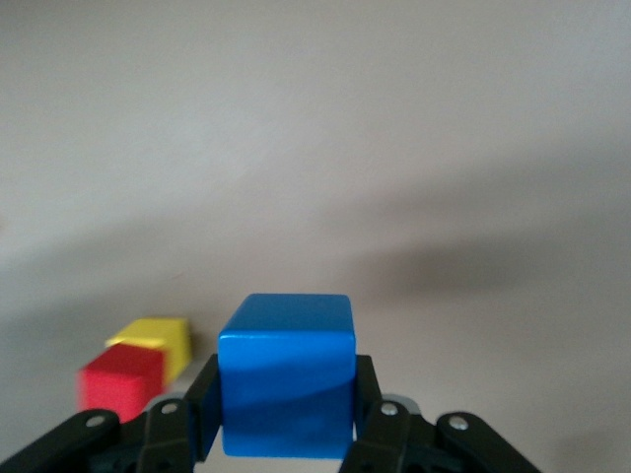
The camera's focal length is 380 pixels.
> Does the spot at (412, 132) lie farther from the camera than the blue block?
Yep
> From this vantage point, how far off is the spot at (550, 99)? I need it in cm. Roughly is fine.
I'd estimate 31 centimeters.
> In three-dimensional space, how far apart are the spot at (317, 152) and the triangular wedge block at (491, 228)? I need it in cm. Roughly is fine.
This image doesn't seem to have a triangular wedge block in it.
> How much distance separates the camera from the spot at (373, 355)? I need it in cm. Roughly is fine.
I'd estimate 37 centimeters.
